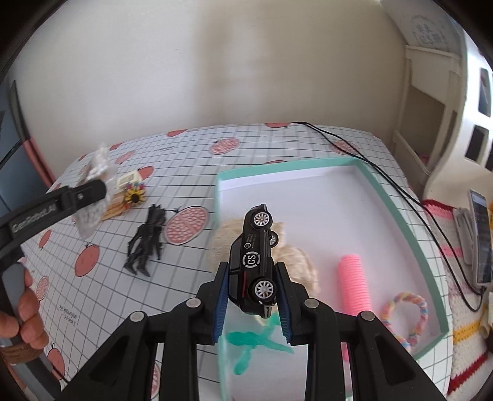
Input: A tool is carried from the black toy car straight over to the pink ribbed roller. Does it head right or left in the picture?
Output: Right
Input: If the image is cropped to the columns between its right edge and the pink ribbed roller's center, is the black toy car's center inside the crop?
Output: No
